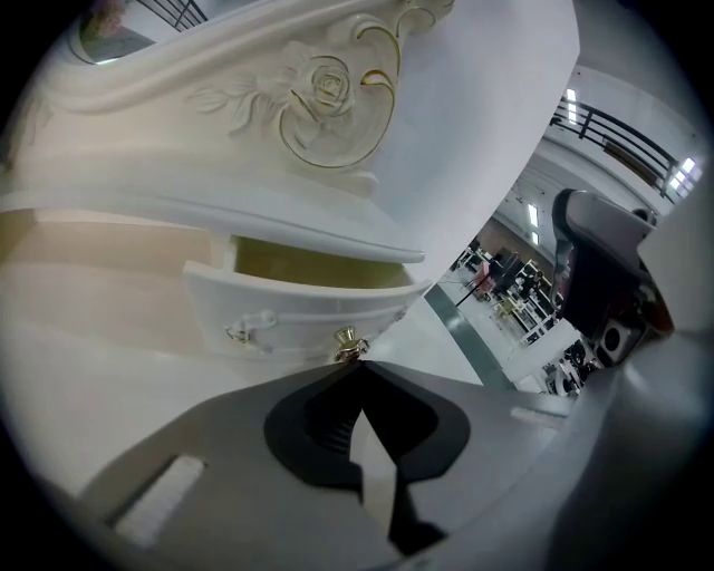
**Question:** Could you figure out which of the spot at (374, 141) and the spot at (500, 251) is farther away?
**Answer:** the spot at (500, 251)

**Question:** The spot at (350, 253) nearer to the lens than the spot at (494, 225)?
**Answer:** yes

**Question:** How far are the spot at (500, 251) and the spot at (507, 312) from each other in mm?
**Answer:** 1888 millimeters

